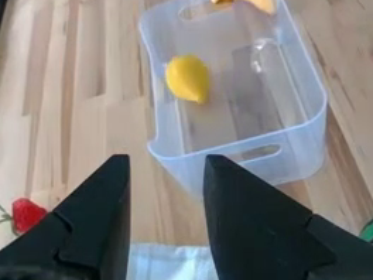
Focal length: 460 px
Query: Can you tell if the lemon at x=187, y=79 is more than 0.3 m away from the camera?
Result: yes
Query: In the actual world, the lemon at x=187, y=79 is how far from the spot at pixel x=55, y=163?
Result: Just about 0.175 m.
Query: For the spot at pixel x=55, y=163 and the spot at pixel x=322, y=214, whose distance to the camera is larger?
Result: Farther: the spot at pixel x=55, y=163
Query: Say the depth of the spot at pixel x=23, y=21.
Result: The camera is 0.709 m from the spot at pixel x=23, y=21.
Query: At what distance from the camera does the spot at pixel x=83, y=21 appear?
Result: The depth is 0.651 m.
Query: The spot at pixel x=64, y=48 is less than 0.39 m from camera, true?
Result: no
